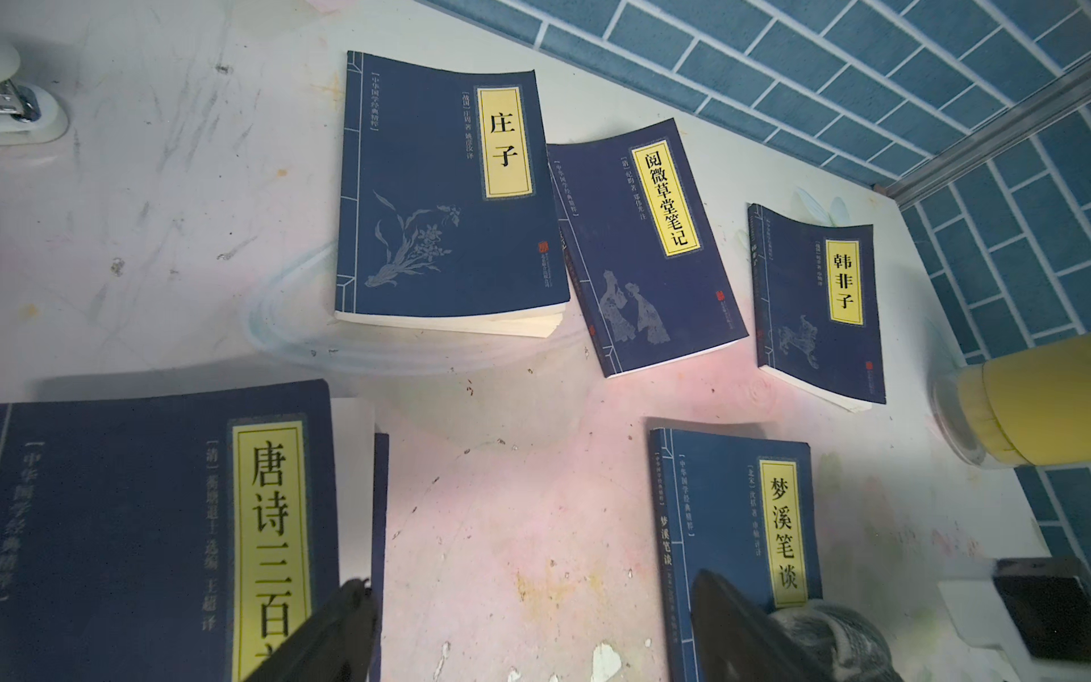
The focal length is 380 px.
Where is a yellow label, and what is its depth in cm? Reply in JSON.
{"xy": [653, 159], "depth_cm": 31.4}
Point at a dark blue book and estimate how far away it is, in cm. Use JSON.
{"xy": [816, 306], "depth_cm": 37.6}
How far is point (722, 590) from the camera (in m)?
0.081
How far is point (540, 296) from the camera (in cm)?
22.1
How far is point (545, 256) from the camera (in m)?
0.229
